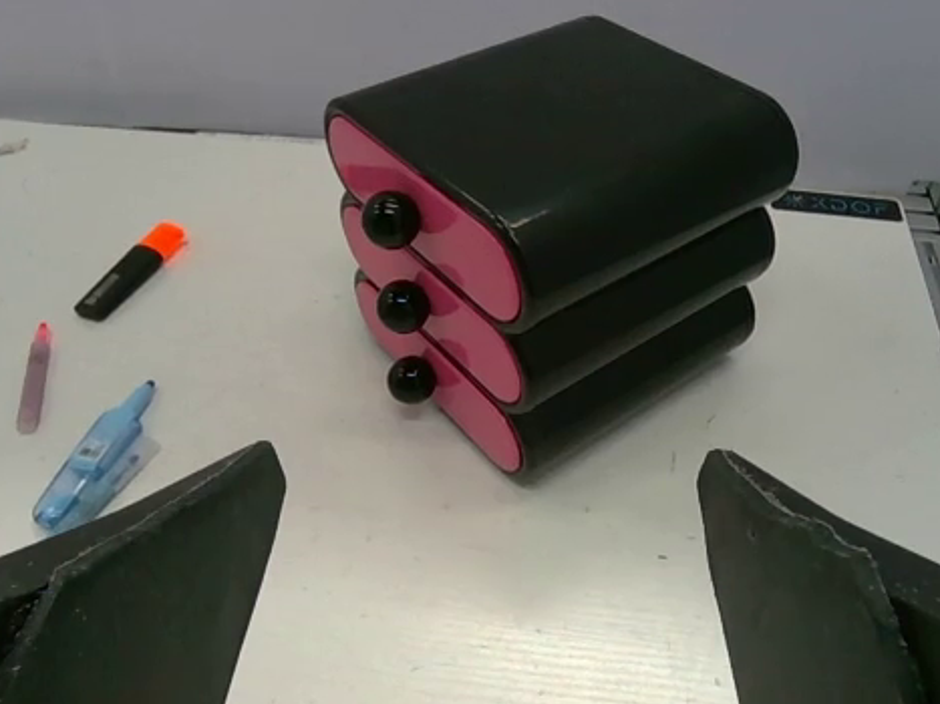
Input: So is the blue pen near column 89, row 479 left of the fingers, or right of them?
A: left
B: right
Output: A
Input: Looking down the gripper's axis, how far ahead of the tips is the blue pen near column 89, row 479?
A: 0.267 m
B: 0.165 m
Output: B
